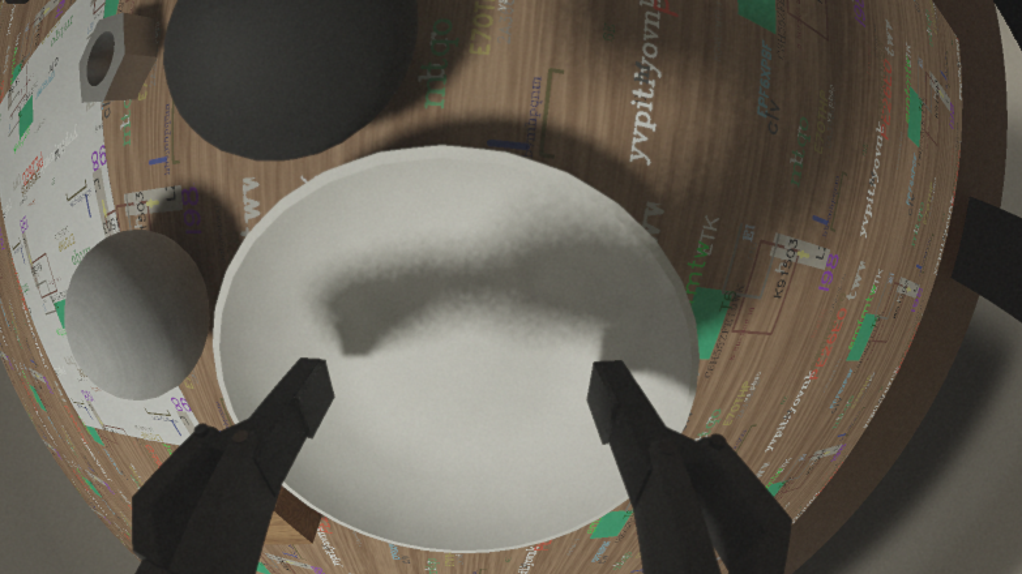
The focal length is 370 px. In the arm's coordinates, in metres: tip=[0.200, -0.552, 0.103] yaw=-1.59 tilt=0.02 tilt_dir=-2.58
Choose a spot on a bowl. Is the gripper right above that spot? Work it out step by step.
Bowl: pixel (454, 342)
Going straight down, the gripper lands at: (459, 349)
Error right in the picture ≈ -0.002 m
Error up in the picture ≈ 0.003 m
Picture right, in the arm's axes = (cos(yaw), sin(yaw)) = (cos(-1.59), sin(-1.59)) = (-0.019, -1.000)
Picture up, in the arm's axes = (-sin(yaw), cos(yaw)) = (1.000, -0.019)
Move = error right * picture right + error up * picture up = -0.002 * (-0.019, -1.000) + 0.003 * (1.000, -0.019) = (0.003, 0.002) m
New position = tip + move = (0.200, -0.552) + (0.003, 0.002) = (0.203, -0.550) m
Distance to move = sqrt(0.003^2 + 0.002^2) = 0.004 m
Lined up (within 0.02 m)? 0.004 < 0.02, so yes
